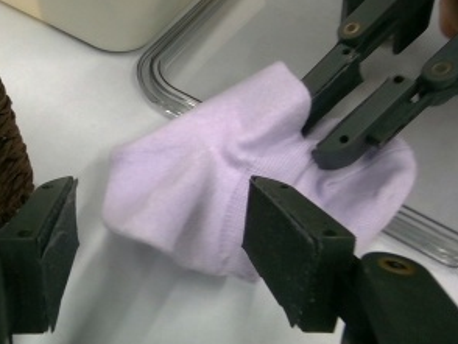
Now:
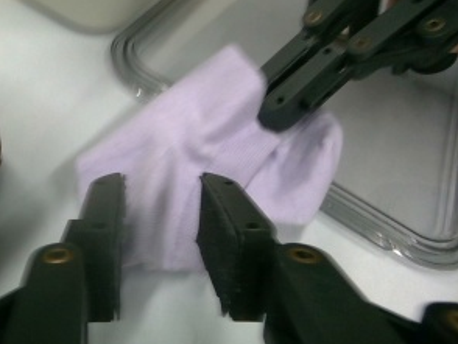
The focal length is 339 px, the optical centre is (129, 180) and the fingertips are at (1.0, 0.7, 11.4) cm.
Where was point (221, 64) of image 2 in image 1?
[267, 77]
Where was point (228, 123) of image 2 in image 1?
[270, 132]
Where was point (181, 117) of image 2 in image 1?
[222, 124]
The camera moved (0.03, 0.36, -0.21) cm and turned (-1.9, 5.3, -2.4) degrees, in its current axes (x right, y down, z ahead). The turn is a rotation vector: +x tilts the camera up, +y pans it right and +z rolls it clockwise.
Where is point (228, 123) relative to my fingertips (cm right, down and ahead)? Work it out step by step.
In image 1: (270, 132)
Lens distortion: small
Corrected for the turn = (270, 132) rotated by (1.9, -5.3, 2.4) degrees = (237, 127)
Disparity in x = 237 - 228 = 9 px, too small to triangulate
Depth ≈ 12.1 cm
Right of the camera = (x - centre x) × depth / focal length = (228 - 129) × 12.1 / 339 = 3.5 cm
Down from the camera = (y - centre y) × depth / focal length = (123 - 180) × 12.1 / 339 = -2.0 cm
From the fingertips = (right, down, depth) - fingertips = (3.5, -2.0, 12.1) - (1.0, 0.7, 11.4) = (2.5, -2.7, 0.7) cm
Between the fingers? no
